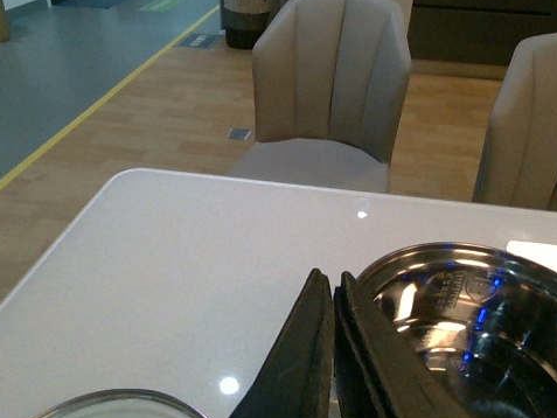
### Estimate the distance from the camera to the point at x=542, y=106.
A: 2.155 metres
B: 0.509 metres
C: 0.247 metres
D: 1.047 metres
D

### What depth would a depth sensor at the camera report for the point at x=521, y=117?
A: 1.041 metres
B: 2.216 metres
A

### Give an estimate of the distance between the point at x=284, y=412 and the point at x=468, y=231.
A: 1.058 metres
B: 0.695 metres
B

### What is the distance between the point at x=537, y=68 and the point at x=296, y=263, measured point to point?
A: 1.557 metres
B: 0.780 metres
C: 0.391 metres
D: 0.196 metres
B

